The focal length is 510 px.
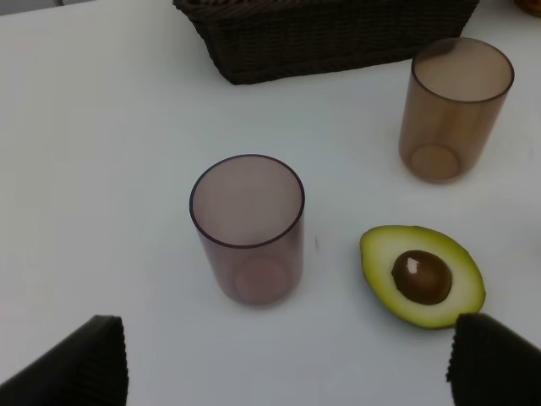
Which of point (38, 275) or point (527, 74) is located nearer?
point (38, 275)

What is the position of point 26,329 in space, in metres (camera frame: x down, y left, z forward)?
(0.095, 0.180, 0.384)

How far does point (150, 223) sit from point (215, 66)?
0.198 m

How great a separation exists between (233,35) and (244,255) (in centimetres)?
23.3

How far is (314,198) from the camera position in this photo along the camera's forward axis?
0.438 m

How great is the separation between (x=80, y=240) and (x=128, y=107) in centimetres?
15.3

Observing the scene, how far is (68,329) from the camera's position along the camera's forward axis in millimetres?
382

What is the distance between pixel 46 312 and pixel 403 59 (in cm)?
40.3

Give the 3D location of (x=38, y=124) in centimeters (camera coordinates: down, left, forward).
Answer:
(-7.4, 22.6, 50.5)

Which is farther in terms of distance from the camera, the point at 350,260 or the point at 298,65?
the point at 298,65

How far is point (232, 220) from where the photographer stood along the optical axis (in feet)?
1.243

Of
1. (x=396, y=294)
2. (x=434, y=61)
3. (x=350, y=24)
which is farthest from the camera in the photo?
(x=350, y=24)

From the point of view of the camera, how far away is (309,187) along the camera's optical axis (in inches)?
17.50

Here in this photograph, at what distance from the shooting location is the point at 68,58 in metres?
0.560

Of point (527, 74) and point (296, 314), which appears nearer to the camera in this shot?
point (296, 314)

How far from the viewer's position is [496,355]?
0.097m

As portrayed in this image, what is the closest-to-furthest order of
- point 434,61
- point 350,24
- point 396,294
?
point 396,294 → point 434,61 → point 350,24

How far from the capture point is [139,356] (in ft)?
1.206

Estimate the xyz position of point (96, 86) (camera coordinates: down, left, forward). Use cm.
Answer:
(-11.7, 17.8, 53.2)

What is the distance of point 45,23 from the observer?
1.967ft

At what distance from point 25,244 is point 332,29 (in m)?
0.326

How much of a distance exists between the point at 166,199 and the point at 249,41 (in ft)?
0.530

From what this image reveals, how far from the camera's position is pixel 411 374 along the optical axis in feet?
1.146
